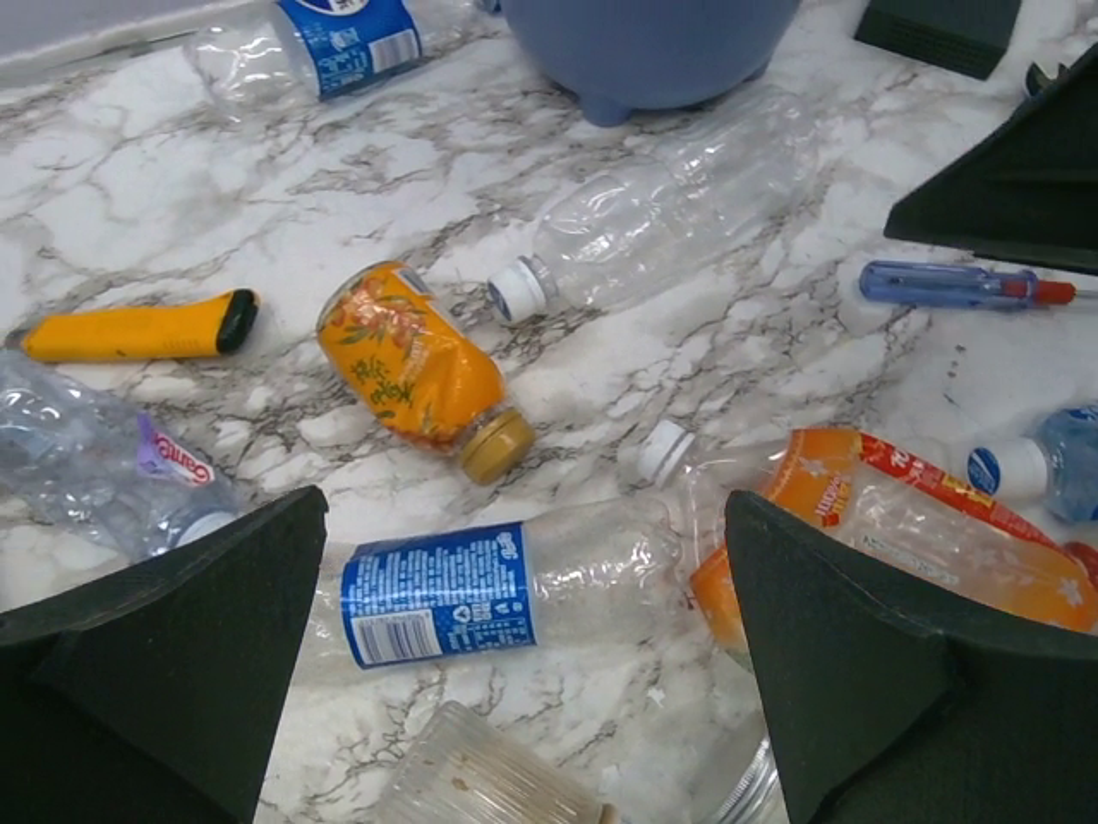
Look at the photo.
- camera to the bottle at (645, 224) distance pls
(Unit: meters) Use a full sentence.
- The bottle at (645, 224) appears at a camera distance of 0.405 m.
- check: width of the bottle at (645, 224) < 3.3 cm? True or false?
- false
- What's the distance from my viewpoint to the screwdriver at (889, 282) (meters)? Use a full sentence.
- Relative to the camera, the screwdriver at (889, 282) sits at a depth of 0.391 m.
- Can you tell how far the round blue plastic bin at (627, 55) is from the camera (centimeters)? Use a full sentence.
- Along the camera's viewing axis, the round blue plastic bin at (627, 55) is 39.8 cm out.
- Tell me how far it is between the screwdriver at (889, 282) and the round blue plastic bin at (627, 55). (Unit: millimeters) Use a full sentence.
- The distance of the screwdriver at (889, 282) from the round blue plastic bin at (627, 55) is about 205 mm.
